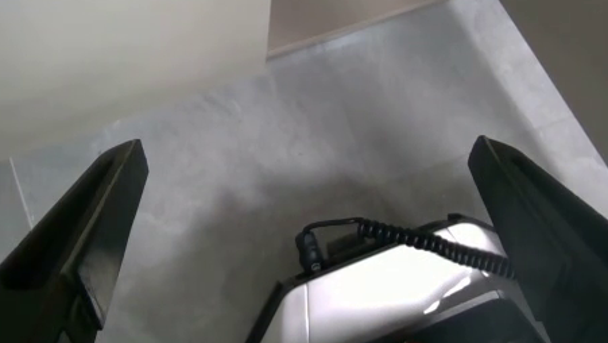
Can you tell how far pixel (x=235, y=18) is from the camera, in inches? 17.7 inches
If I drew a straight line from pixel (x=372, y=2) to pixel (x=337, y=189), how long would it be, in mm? 303 millimeters
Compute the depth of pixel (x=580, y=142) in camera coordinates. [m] 0.818 meters
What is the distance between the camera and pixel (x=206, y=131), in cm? 73.8 centimeters
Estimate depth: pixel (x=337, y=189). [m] 0.759 meters
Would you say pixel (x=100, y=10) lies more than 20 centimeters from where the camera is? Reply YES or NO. YES
